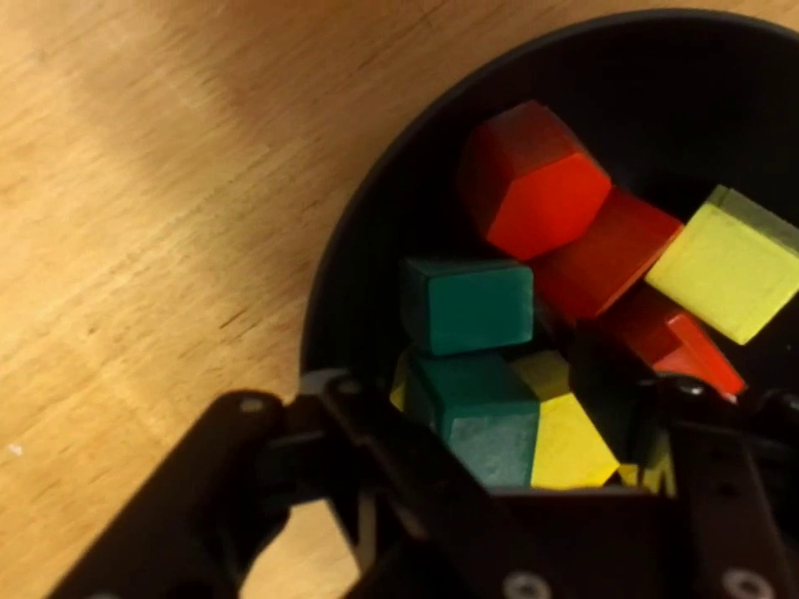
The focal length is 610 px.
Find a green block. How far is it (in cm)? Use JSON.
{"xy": [466, 298], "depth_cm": 17.1}
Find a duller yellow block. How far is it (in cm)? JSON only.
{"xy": [732, 269], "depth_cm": 17.3}
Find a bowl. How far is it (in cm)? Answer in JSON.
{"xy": [703, 98], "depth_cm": 17.3}
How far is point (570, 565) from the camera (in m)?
0.082
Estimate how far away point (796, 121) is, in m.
0.163
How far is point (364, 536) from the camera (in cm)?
10.8
